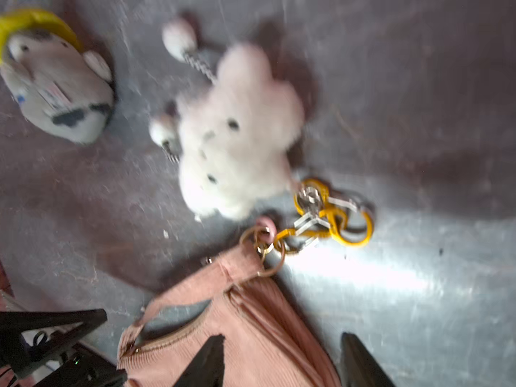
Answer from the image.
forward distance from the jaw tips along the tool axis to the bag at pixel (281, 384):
5 cm
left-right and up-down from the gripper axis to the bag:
Right 0 cm, down 10 cm
